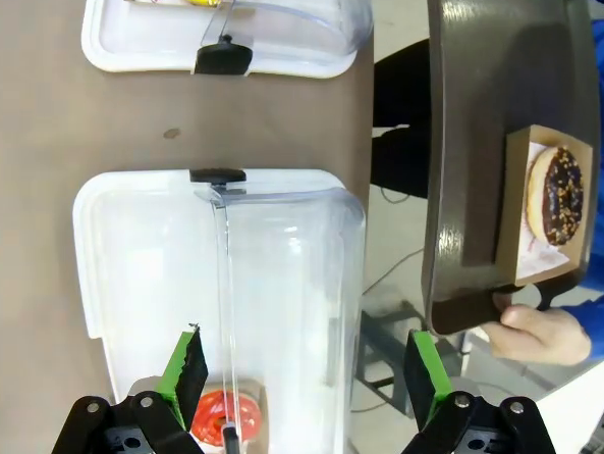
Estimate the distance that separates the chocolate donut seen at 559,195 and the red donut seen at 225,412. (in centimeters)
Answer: The distance is about 43.2 cm.
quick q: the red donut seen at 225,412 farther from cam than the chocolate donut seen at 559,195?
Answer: Yes
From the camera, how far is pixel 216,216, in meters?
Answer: Somewhere near 0.395 m.
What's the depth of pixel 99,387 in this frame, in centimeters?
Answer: It's roughly 38.8 cm from the lens.
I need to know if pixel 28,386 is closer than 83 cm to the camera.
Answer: Yes
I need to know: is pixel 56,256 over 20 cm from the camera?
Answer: Yes
